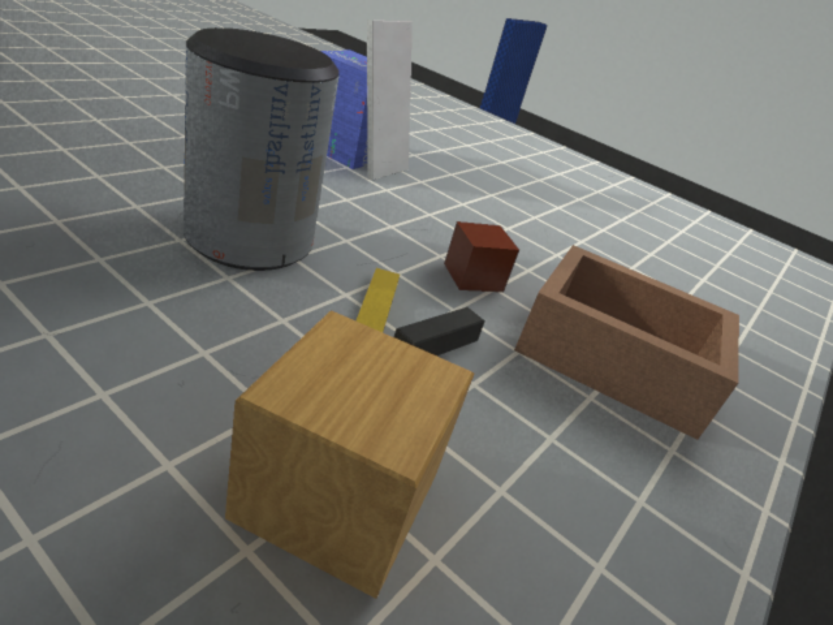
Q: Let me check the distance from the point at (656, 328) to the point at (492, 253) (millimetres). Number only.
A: 108
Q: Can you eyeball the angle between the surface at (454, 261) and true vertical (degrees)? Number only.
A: 0
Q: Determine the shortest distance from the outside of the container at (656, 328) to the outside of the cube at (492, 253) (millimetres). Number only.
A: 26
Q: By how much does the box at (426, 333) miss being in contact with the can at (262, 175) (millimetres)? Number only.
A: 83
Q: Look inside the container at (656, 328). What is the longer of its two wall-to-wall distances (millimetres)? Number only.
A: 84
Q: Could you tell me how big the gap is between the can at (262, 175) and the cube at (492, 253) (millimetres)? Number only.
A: 86
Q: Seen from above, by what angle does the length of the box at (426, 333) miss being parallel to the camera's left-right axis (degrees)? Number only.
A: 40
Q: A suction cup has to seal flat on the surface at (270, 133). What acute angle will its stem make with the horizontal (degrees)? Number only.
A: 0
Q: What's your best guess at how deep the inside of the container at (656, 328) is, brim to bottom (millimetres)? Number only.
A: 30
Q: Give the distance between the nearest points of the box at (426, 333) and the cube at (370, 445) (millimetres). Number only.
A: 57
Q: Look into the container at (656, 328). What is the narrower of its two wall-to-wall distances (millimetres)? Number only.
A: 60
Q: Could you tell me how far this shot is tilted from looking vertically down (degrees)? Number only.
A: 57
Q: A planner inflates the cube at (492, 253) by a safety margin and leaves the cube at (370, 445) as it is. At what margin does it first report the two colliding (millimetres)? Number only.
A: 146
